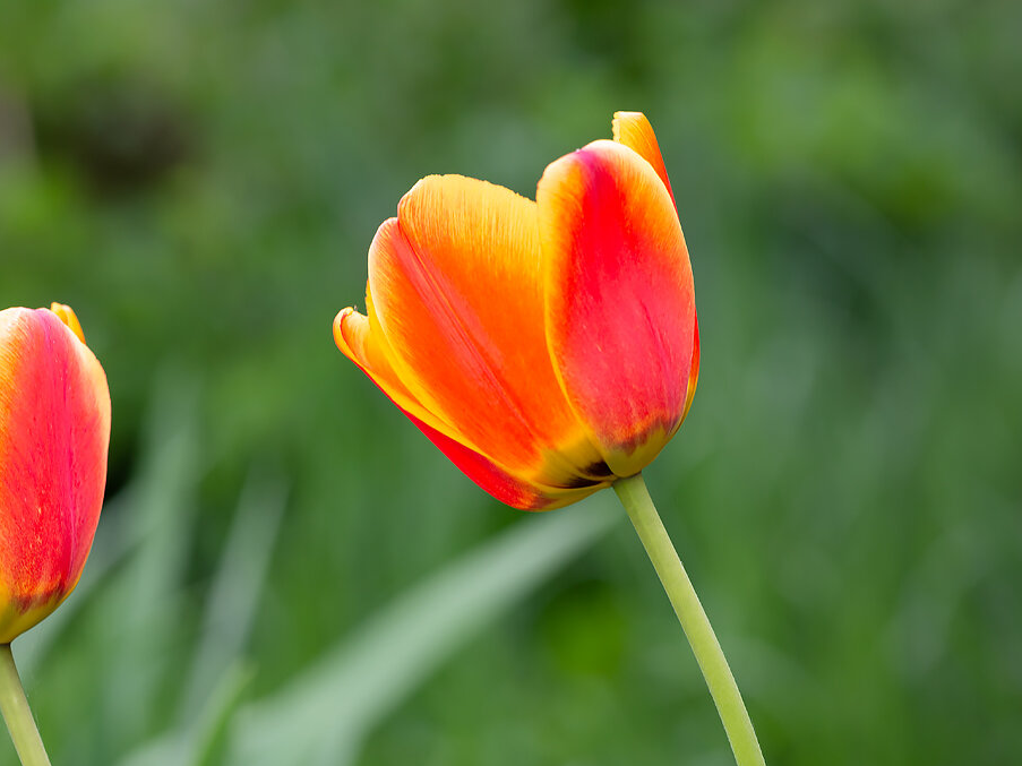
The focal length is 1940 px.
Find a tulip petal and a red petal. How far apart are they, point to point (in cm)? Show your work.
Tulip petal: pixel (33, 457), depth ≈ 32.1 cm
Red petal: pixel (619, 299), depth ≈ 33.1 cm
Gap across the image ≈ 10.2 cm
Depth gap = 33.1 - 32.1 = 1.0 cm
Total distance = √(gap across the image² + depth gap²) = √(10.2² + 1.0²) = 10.2 cm
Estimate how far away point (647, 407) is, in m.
0.33
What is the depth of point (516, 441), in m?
0.34
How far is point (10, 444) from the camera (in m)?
0.32
